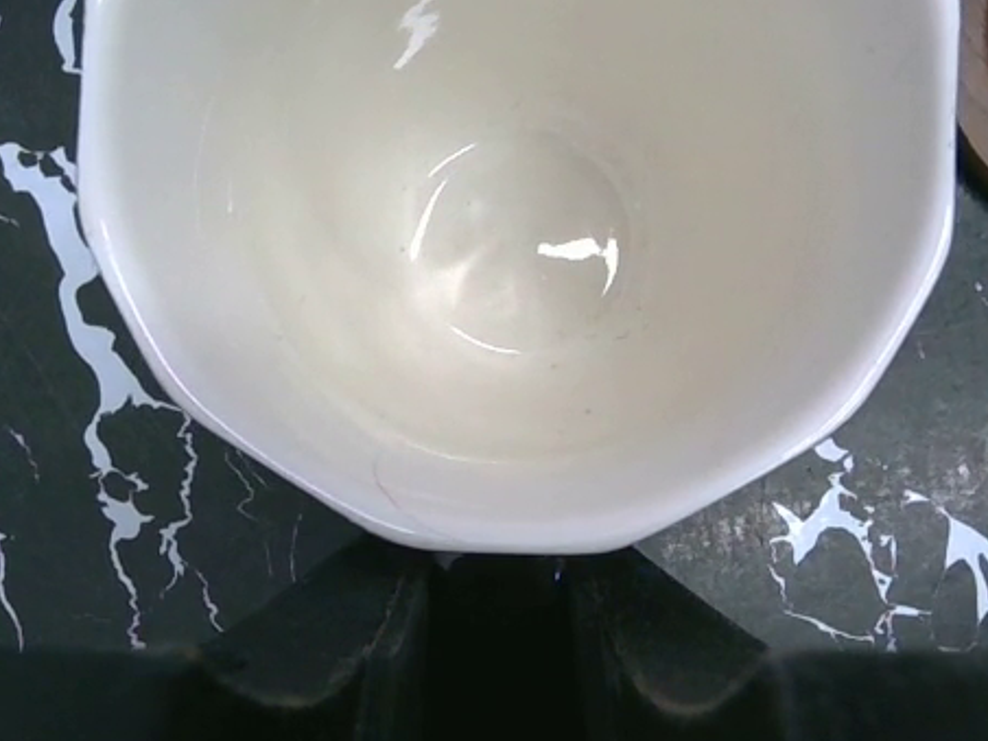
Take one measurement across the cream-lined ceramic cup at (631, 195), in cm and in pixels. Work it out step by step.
True span: about 8.0 cm
Opposite edges: (81, 195), (951, 195)
Span in the image = 951 - 81 = 870 px
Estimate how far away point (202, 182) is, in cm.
10.0
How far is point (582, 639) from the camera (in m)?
0.092
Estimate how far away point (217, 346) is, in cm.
9.5
